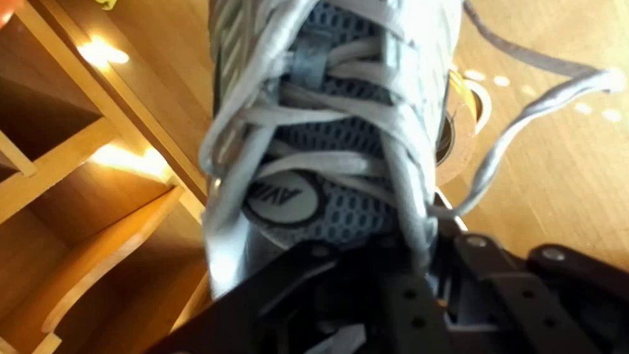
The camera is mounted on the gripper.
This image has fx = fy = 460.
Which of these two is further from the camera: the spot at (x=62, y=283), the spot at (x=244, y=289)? The spot at (x=62, y=283).
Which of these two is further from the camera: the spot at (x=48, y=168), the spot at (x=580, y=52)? The spot at (x=580, y=52).
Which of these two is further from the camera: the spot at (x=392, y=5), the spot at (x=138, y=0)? The spot at (x=138, y=0).
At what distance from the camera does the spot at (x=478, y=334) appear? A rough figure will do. Roughly 94 mm.
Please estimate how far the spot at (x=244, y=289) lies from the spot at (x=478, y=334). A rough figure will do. Roughly 51 mm.
